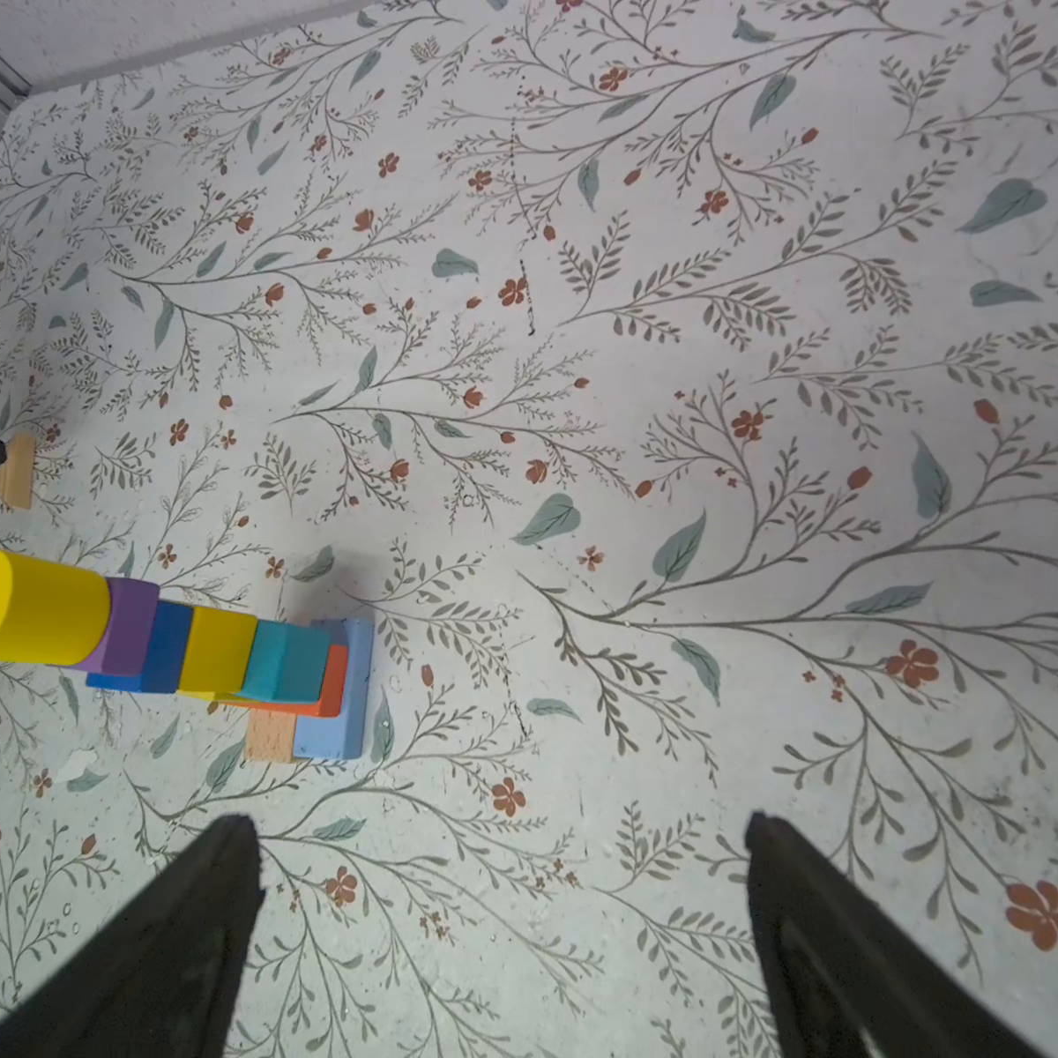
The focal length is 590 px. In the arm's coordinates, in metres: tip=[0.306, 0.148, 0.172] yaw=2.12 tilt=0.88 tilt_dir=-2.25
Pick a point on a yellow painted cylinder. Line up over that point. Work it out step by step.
Yellow painted cylinder: at (29, 606)
Spot straight below the gripper: (647, 785)
Offset right in the image ≈ -0.150 m
Offset up in the image ≈ 0.051 m
Image right, in the arm's axes = (cos(yaw), sin(yaw)) = (cos(2.12), sin(2.12)) = (-0.522, 0.853)
Image up, in the arm's axes = (-sin(yaw), cos(yaw)) = (-0.853, -0.522)
Move = offset right * image right + offset up * image up = -0.150 * (-0.522, 0.853) + 0.051 * (-0.853, -0.522) = (0.035, -0.155) m
New position = tip + move = (0.306, 0.148) + (0.035, -0.155) = (0.341, -0.007) m
Length of the move = sqrt(0.035^2 + (-0.155)^2) = 0.159 m
Lined up already (within 0.02 m)? 0.159 >= 0.02, so no
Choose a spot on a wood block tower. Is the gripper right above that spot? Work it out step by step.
Wood block tower: at (212, 651)
Spot straight below the gripper: (647, 785)
Offset right in the image ≈ -0.148 m
Offset up in the image ≈ 0.046 m
Image right, in the arm's axes = (cos(yaw), sin(yaw)) = (cos(2.12), sin(2.12)) = (-0.522, 0.853)
Image up, in the arm's axes = (-sin(yaw), cos(yaw)) = (-0.853, -0.522)
Move = offset right * image right + offset up * image up = -0.148 * (-0.522, 0.853) + 0.046 * (-0.853, -0.522) = (0.038, -0.150) m
New position = tip + move = (0.306, 0.148) + (0.038, -0.150) = (0.344, -0.002) m
Length of the move = sqrt(0.038^2 + (-0.150)^2) = 0.155 m
Lined up (within 0.02 m)? 0.155 >= 0.02, so no
